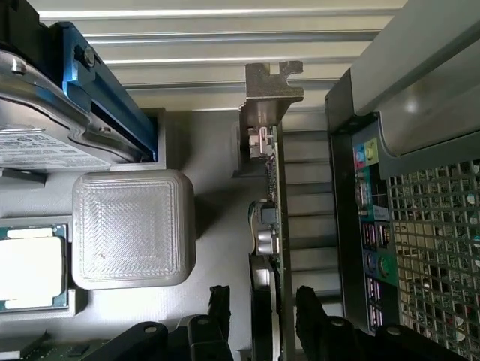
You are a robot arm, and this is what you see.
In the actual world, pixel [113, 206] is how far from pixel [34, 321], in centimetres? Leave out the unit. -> 18.8
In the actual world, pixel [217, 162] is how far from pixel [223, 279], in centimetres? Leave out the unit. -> 8.4
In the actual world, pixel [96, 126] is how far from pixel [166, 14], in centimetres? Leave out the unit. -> 15.8
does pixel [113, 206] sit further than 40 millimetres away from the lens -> yes
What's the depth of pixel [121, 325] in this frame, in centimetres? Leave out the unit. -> 20.1
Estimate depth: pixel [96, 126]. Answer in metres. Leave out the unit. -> 0.118
